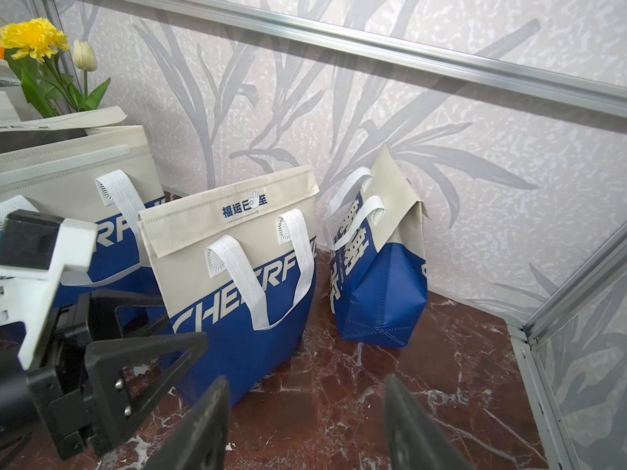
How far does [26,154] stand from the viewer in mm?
261

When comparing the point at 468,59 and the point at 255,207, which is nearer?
the point at 255,207

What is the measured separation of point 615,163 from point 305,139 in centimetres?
50.9

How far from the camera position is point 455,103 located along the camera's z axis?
1.477 feet

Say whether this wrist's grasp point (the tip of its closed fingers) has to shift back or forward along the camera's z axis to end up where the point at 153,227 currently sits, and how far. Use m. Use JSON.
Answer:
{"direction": "forward", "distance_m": 0.092}

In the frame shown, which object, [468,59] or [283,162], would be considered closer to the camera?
[468,59]

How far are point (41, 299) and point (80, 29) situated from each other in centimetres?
73.1

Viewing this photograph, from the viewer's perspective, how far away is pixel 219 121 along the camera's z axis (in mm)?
598

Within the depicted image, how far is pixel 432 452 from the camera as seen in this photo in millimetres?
62

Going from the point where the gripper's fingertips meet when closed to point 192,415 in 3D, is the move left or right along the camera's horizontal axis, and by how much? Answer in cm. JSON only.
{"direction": "left", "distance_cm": 3.2}

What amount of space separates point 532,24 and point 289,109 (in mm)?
389

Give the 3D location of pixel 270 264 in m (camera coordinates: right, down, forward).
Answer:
(-0.047, 0.029, 0.277)

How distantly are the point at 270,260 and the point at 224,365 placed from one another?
0.115 m

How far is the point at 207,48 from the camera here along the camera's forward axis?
0.527m

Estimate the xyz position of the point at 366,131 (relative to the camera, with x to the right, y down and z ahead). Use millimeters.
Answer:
(101, -187, 515)

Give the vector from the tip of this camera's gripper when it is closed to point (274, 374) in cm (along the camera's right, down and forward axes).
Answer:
(-5.7, 14.3, 29.7)

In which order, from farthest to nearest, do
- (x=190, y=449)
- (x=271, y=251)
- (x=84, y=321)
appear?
(x=271, y=251) > (x=84, y=321) > (x=190, y=449)

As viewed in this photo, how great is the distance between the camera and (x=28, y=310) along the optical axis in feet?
0.535

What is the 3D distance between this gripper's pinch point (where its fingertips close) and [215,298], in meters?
0.168

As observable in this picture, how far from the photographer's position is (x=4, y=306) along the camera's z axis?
0.525 feet

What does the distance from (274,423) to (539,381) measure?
49.1cm

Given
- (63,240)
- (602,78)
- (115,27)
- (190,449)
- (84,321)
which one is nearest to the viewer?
(190,449)

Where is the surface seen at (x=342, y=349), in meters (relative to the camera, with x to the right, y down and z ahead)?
(0.048, 0.179, 0.444)

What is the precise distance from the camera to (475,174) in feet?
1.618

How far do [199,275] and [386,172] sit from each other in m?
0.286

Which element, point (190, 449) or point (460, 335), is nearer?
point (190, 449)

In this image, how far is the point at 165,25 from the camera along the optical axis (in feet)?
1.737
